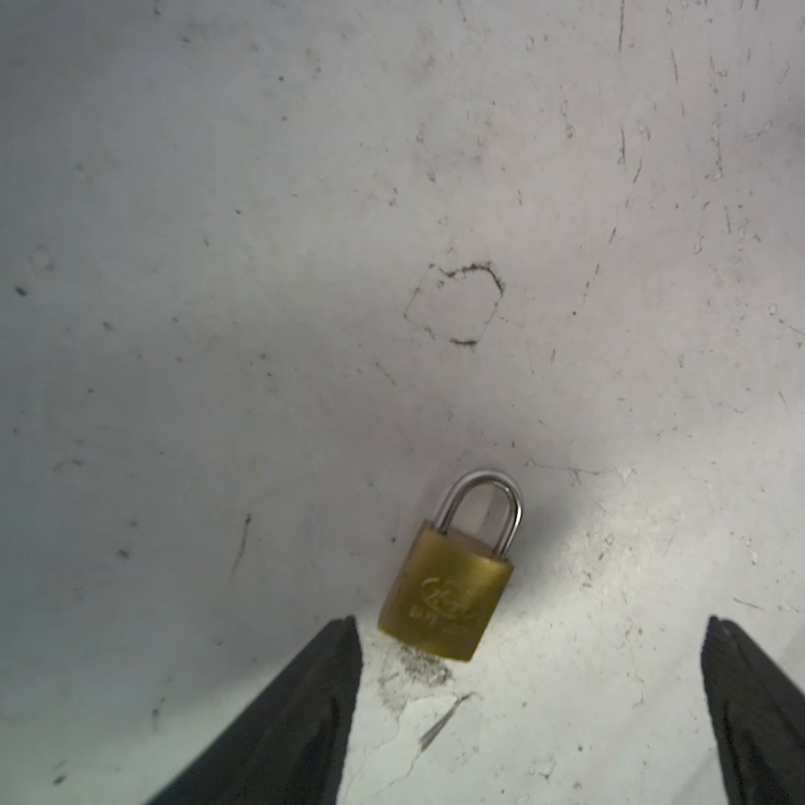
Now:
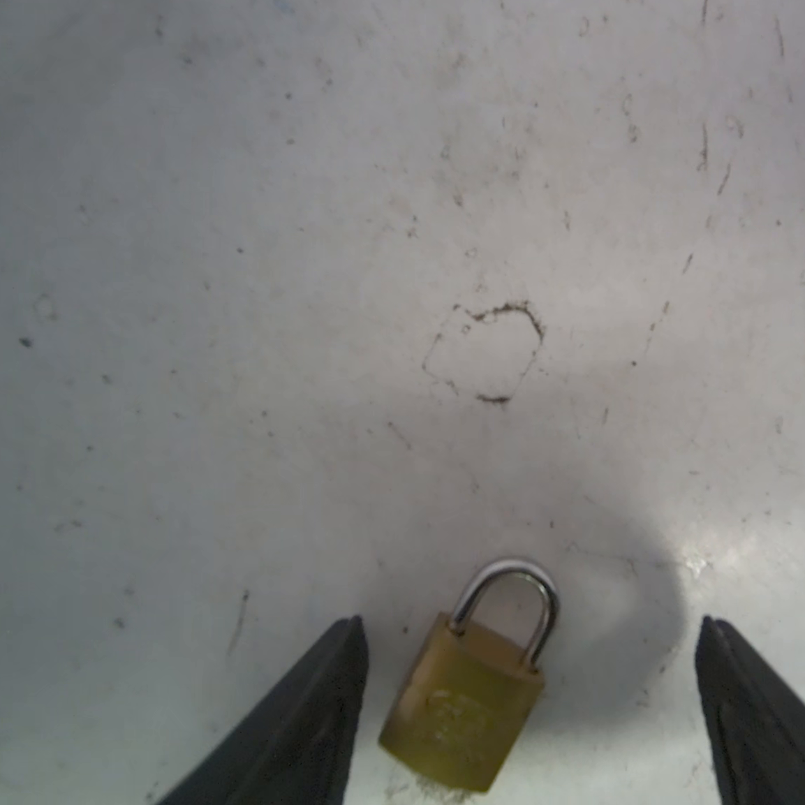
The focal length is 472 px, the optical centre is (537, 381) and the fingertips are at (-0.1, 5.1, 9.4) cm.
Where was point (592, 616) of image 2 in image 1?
[546, 516]
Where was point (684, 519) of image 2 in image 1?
[614, 436]
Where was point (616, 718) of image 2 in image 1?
[567, 599]
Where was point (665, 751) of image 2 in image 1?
[604, 621]
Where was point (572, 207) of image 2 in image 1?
[524, 187]
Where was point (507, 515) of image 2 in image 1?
[477, 438]
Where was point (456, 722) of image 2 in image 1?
[444, 602]
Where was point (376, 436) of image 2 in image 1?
[365, 374]
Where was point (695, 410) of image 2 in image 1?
[621, 350]
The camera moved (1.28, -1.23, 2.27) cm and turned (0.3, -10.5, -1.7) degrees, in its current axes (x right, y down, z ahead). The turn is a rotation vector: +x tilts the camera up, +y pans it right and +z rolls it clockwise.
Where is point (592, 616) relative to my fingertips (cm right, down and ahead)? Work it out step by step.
Same point in image 1: (546, 516)
Lens distortion: small
Corrected for the turn = (546, 516) rotated by (-0.3, 10.5, 1.7) degrees = (630, 523)
Shift in y = 523 − 616 = -93 px
Pixels from centre = 523 − 381 = 142 px
Depth = (focal length × move down − pixels from centre × move ahead) / shift = (472 × (-1.23) − 142 × 2.27) / (-93) = (-580.56 − 322.34) / (-93) = -902.9 / (-93) = 9.7 cm
Right of the camera ≈ 1.1 cm
Down from the camera ≈ 4.5 cm
Offset = (right, down, depth) − fingertips = (1.1, 4.5, 9.7) − (-0.1, 5.1, 9.4) = (1.2, -0.6, 0.3) cm
Between the fingers? maybe
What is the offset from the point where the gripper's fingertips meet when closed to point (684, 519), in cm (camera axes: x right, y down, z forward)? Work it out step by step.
Same point in image 1: (614, 436)
Lens distortion: small
Corrected for the turn = (614, 436) rotated by (-0.3, 10.5, 1.7) degrees = (705, 445)
Shift in y = 445 − 519 = -74 px
Pixels from centre = 445 − 381 = 64 px
Depth = (focal length × move down − pixels from centre × move ahead) / shift = (472 × (-1.23) − 64 × 2.27) / (-74) = (-580.56 − 145.28) / (-74) = -725.84 / (-74) = 9.8 cm
Right of the camera ≈ 3.1 cm
Down from the camera ≈ 2.7 cm
Offset = (right, down, depth) − fingertips = (3.1, 2.7, 9.8) − (-0.1, 5.1, 9.4) = (3.2, -2.4, 0.4) cm
Between the fingers? no
